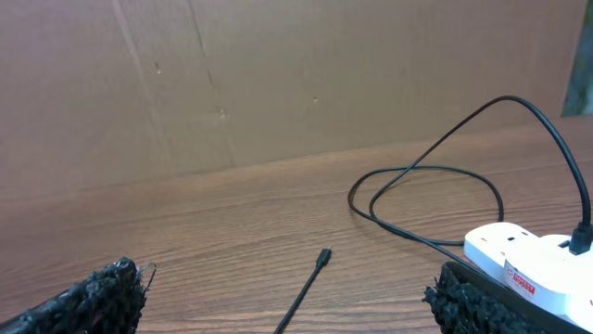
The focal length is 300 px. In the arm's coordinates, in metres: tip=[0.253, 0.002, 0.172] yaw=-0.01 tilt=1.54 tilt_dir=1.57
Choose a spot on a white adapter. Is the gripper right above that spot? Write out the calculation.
White adapter: at (525, 260)
Where the gripper would land: below the image
Offset right in the image ≈ 0.170 m
Offset up in the image ≈ 0.118 m
Image right, in the arm's axes = (cos(yaw), sin(yaw)) = (cos(-0.01), sin(-0.01)) = (1.000, -0.010)
Image up, in the arm's axes = (-sin(yaw), cos(yaw)) = (0.010, 1.000)
Move = offset right × image right + offset up × image up = 0.170 × (1.000, -0.010) + 0.118 × (0.010, 1.000) = (0.171, 0.116) m
New position = tip + move = (0.253, 0.002) + (0.171, 0.116) = (0.424, 0.118) m
Length of the move = √(0.171² + 0.116²) = 0.207 m
Lined up (within 0.02 m)? 0.207 ≥ 0.02, so no
